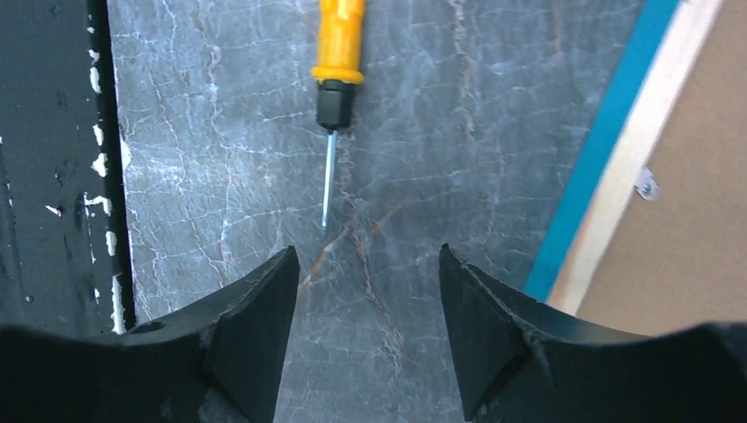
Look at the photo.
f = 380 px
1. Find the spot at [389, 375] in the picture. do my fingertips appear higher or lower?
higher
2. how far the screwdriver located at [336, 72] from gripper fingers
0.069 metres
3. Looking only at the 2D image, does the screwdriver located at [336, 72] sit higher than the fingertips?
yes
